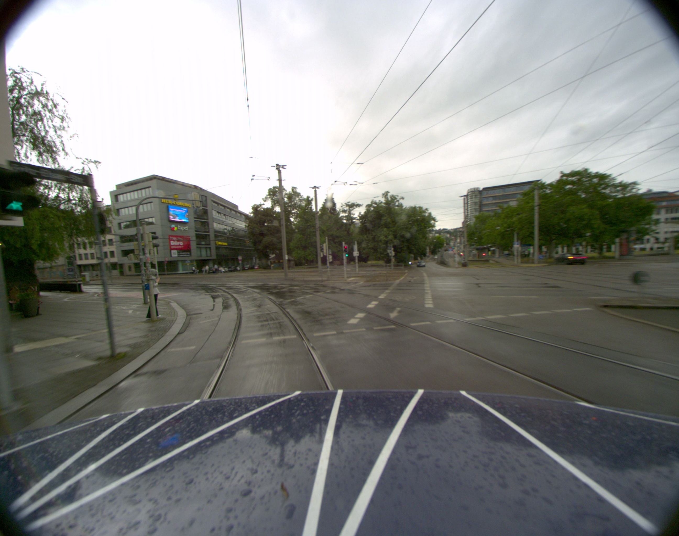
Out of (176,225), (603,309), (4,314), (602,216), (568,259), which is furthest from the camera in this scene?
(176,225)

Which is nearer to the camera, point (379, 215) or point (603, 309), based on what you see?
point (603, 309)

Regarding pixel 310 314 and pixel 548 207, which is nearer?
pixel 310 314

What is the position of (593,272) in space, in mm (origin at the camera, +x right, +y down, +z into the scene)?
(21441, 169, 20218)

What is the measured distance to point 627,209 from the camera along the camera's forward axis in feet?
110

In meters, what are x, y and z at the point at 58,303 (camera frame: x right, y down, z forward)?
(-17.80, 2.07, 15.06)

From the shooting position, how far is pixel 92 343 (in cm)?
594

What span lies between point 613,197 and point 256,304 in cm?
5128

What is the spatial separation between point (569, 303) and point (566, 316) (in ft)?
9.20

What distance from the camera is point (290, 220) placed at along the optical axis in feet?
199

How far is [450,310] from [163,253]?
56.0 meters

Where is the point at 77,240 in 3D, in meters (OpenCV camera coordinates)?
(-26.05, -2.96, 23.57)

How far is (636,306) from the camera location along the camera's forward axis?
6578 mm

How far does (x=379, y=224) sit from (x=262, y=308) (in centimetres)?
4108

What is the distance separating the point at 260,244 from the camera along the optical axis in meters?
50.5

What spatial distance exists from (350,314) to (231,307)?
19.1ft

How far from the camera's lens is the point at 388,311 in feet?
26.4

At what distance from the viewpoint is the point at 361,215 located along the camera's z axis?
4636 cm

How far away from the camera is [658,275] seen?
16.3 metres

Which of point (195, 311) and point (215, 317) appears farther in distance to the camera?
point (195, 311)

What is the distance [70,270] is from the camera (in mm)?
66259

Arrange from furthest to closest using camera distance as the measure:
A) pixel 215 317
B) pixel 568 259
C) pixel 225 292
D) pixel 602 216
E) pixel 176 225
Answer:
1. pixel 176 225
2. pixel 602 216
3. pixel 568 259
4. pixel 225 292
5. pixel 215 317

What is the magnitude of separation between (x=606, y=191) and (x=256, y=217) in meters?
62.0
